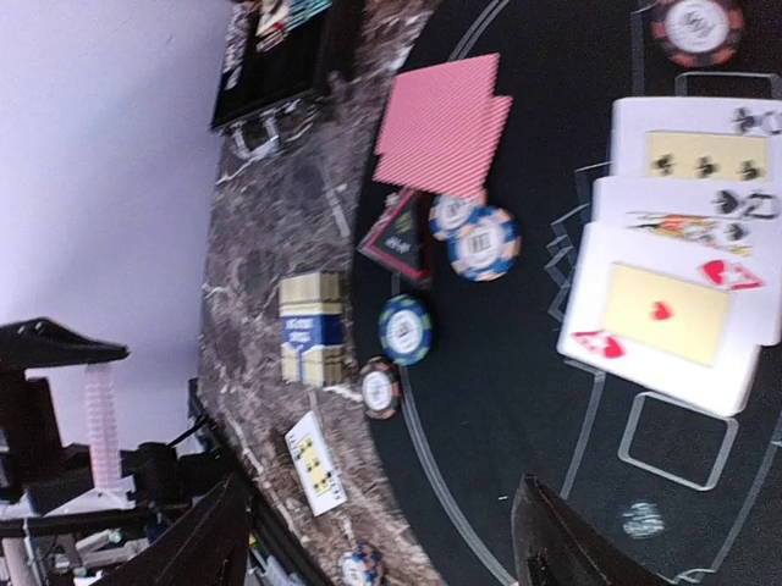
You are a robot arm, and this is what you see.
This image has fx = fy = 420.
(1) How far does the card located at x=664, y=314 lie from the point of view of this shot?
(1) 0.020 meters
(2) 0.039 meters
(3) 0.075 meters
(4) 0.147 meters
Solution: 4
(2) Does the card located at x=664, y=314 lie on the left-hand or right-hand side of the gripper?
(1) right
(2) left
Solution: 1
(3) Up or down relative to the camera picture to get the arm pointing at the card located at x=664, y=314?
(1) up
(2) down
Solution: 1
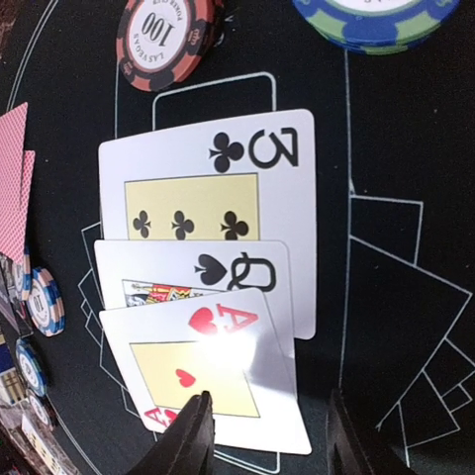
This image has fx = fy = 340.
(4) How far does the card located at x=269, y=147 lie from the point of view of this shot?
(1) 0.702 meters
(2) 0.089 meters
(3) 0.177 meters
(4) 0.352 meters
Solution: 2
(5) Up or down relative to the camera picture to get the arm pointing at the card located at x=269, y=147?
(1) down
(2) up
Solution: 2
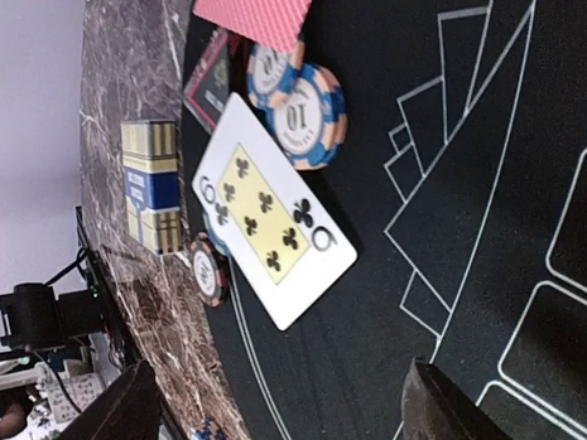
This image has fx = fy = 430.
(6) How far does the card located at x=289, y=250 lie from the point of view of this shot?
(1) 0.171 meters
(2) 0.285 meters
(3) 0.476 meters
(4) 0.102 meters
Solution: 1
